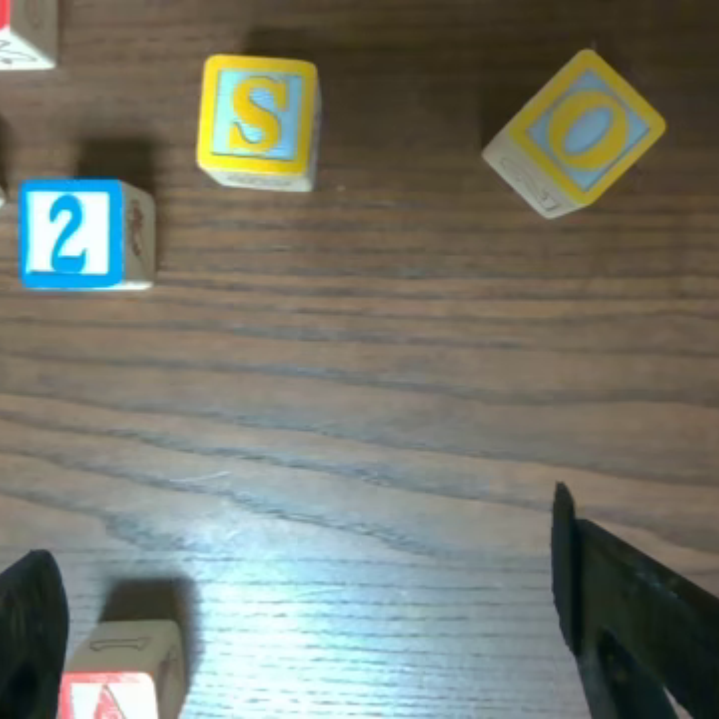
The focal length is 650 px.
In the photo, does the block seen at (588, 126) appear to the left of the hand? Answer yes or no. No.
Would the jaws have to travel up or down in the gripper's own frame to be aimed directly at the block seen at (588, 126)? Up.
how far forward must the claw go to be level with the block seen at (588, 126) 102 mm.
